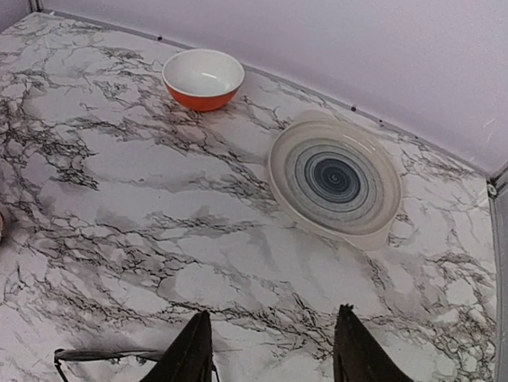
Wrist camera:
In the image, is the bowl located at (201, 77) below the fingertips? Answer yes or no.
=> no
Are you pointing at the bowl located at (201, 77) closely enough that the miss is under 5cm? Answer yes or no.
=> no
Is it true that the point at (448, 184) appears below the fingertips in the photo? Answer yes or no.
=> no
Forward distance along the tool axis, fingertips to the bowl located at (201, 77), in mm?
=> 409mm
